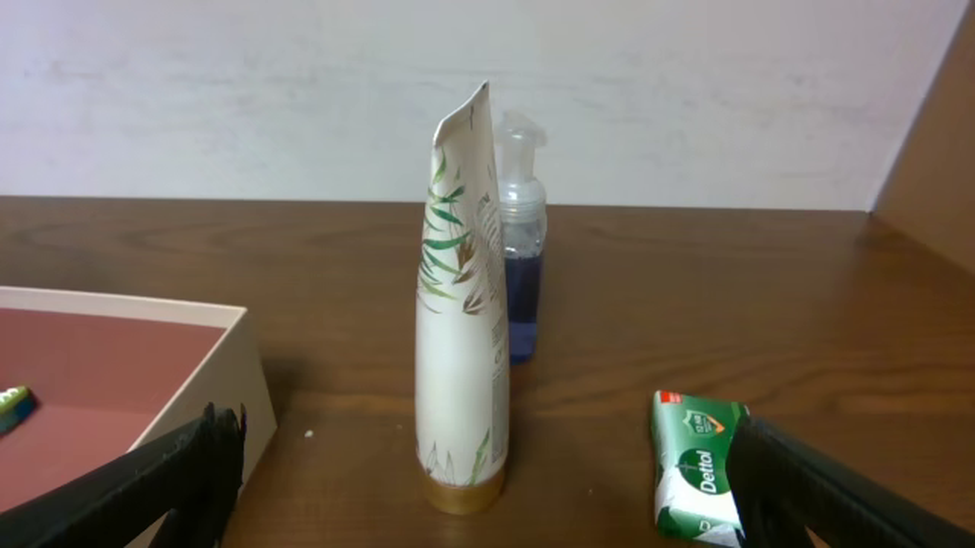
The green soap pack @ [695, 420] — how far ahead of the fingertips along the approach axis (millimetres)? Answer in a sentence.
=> I'd say 157 mm.
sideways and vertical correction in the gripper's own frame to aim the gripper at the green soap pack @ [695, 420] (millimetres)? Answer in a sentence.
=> You'd move 124 mm right and 130 mm down.
